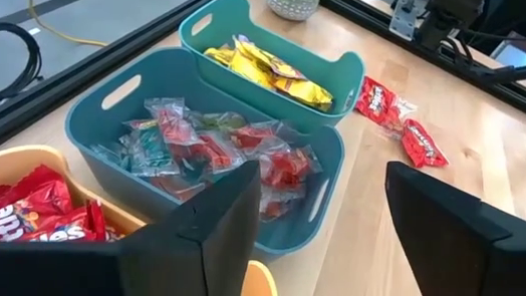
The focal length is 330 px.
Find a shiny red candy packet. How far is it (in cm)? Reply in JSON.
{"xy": [424, 154], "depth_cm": 44.3}
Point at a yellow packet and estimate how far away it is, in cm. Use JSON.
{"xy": [306, 90], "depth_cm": 40.5}
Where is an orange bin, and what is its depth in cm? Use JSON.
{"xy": [2, 167], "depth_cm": 20.2}
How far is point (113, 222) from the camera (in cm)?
22.9
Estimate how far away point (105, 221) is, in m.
0.230
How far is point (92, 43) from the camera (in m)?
1.498
